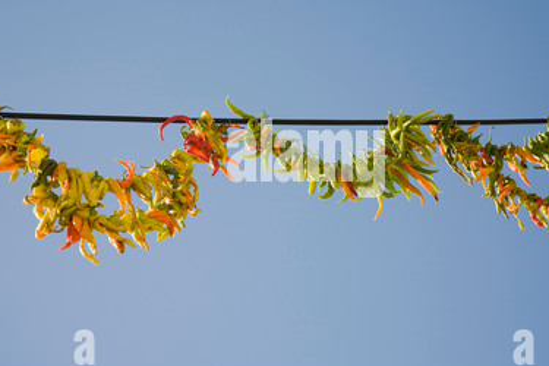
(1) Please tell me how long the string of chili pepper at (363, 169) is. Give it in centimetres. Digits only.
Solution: 48
